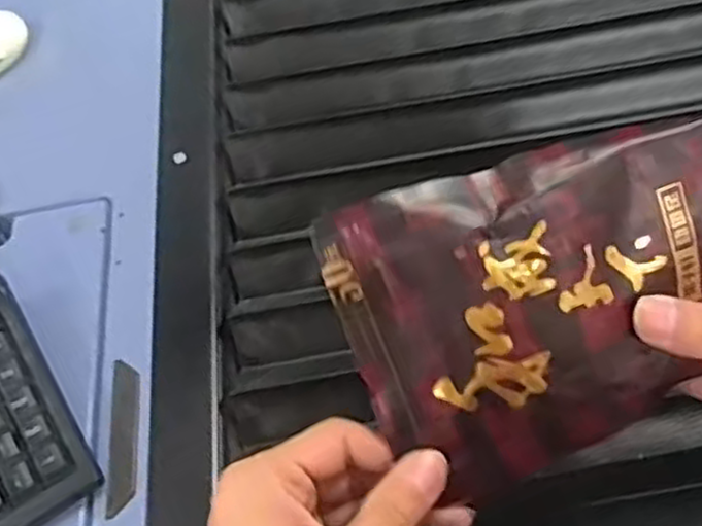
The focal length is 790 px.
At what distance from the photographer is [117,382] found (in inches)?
17.92

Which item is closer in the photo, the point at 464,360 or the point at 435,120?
the point at 464,360

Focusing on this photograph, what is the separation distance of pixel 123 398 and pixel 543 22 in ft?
1.206

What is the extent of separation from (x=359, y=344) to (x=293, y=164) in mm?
254

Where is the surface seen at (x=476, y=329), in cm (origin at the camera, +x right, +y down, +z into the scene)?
(4.7, 2.5, 29.0)

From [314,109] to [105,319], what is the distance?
0.642ft

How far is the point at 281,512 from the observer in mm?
288

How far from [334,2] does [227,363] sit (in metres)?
0.289

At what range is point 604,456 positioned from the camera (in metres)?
0.411

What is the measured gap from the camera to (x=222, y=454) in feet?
1.419

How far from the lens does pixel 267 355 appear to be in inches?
18.04

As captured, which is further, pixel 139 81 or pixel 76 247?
pixel 139 81

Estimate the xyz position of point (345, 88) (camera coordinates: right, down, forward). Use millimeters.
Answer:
(-1, -120, 559)

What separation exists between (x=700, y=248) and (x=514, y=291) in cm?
7.9

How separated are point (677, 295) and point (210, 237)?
29.3cm

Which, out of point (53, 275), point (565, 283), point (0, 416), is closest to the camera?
point (565, 283)

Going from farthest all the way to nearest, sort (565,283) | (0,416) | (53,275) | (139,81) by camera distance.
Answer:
(139,81) > (53,275) > (0,416) > (565,283)

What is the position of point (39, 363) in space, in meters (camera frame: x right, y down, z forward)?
(-0.167, 0.056, 0.454)

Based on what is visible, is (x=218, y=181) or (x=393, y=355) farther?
(x=218, y=181)

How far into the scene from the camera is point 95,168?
1.787 feet

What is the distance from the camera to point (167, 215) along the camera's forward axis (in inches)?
20.15

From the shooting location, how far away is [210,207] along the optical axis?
51.2 cm

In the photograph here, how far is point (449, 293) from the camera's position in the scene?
0.951ft
